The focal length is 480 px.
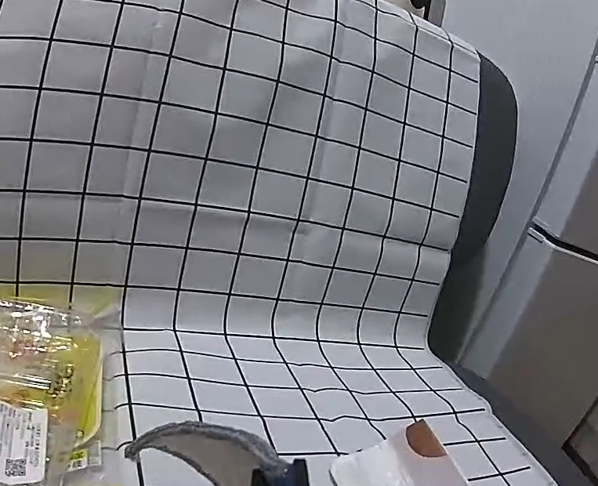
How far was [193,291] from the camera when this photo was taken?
40.0cm

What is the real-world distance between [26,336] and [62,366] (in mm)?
43

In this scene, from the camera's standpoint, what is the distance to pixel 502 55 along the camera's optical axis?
615 mm

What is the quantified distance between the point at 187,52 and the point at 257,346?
0.249 metres

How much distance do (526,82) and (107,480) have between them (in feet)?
2.139

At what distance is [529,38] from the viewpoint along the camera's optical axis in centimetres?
57.7

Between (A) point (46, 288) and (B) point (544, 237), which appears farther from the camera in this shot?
(B) point (544, 237)

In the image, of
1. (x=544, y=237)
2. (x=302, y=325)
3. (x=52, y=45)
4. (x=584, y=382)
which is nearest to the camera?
(x=52, y=45)

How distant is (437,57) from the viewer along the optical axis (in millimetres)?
456

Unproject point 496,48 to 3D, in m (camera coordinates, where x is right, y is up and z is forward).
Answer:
(0.280, 0.295, 0.623)

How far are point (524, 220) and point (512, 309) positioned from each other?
0.117 meters

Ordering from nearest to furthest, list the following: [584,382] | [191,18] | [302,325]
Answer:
[191,18]
[302,325]
[584,382]

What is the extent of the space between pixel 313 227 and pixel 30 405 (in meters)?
0.272

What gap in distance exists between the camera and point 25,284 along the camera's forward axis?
13.11 inches

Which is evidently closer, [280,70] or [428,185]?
[280,70]

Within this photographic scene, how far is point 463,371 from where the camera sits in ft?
1.558

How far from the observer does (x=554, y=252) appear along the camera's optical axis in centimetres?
54.9

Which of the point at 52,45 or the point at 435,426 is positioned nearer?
the point at 52,45

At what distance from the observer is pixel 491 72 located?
19.14 inches

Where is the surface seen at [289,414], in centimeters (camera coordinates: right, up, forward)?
(-0.6, -11.9, 32.3)

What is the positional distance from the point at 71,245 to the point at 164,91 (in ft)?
0.445

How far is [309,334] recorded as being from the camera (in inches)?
17.62

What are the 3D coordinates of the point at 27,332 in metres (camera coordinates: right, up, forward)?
(-0.192, -0.055, 0.299)
